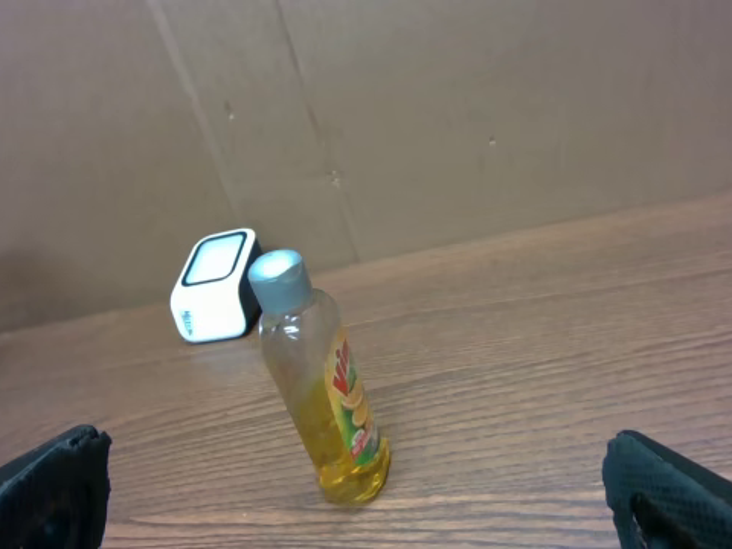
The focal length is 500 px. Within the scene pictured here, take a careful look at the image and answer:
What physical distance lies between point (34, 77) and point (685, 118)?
771 mm

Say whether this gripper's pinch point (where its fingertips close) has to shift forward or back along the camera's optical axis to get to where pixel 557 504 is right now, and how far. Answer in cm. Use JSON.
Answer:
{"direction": "forward", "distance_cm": 18.1}

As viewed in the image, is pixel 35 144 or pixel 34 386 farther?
pixel 35 144

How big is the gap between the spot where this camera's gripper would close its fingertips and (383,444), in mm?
242

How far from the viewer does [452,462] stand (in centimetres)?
32.2

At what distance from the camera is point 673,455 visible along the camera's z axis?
0.08m

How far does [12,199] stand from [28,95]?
0.16m

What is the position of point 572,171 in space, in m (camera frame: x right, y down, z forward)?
(0.238, -0.119, 0.566)

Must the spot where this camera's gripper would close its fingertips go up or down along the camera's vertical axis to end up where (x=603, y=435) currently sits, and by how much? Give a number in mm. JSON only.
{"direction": "down", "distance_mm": 66}

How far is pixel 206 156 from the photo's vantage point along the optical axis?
630 mm

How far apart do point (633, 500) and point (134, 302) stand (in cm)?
78.3

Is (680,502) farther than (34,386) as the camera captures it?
No

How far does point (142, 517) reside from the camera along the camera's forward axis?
356 millimetres

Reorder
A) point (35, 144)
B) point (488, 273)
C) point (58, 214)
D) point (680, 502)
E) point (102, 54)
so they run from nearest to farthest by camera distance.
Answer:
point (680, 502) → point (488, 273) → point (102, 54) → point (35, 144) → point (58, 214)

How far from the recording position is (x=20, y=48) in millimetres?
604

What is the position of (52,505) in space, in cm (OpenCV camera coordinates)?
(-4.8, 3.5, 7.5)

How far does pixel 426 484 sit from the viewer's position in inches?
12.33

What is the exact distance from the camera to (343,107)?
0.57 m

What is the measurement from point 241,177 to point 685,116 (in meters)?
0.52

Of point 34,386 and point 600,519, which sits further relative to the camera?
point 34,386

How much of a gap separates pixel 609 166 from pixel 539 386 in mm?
322

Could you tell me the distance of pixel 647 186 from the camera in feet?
1.84

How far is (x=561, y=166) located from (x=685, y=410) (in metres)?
0.34

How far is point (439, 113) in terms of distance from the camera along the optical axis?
562 mm

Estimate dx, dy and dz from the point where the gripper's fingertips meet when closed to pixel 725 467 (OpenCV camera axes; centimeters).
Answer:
(19.5, 7.1, 17.1)

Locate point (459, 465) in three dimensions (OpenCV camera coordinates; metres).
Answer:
(0.060, 0.123, 0.318)

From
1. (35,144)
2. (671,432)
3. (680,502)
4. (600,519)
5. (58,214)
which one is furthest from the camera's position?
(58,214)
